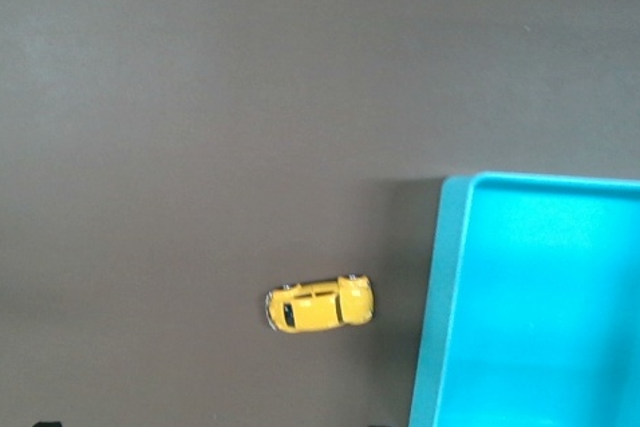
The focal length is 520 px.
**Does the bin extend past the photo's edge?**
Yes, the bin is cut off by the edge of the photo.

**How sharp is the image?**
Slightly soft and grainy.

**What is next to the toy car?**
A blue plastic bin is to the right of the toy car.

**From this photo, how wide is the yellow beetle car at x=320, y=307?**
1.9 inches

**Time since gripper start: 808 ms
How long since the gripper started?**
808 ms

